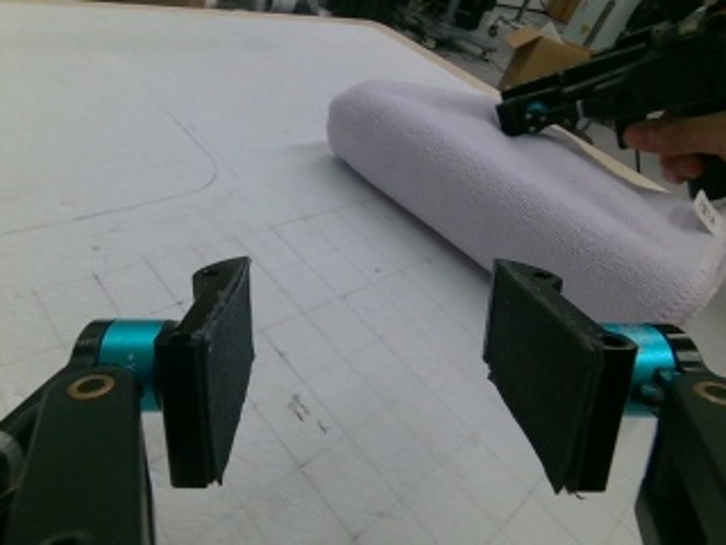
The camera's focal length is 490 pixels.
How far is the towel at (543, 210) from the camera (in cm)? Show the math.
Real span ≈ 18.7 cm
Opposite edges: (331, 104), (711, 294)
Apparent span = √((711 - 331)² + (294 - 104)²) = 425 px
Distance = focal length · real span / apparent span = 490 · 18.7 / 425 = 21.6 cm
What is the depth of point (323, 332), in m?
0.183
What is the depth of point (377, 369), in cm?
17.7
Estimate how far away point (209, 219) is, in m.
0.213
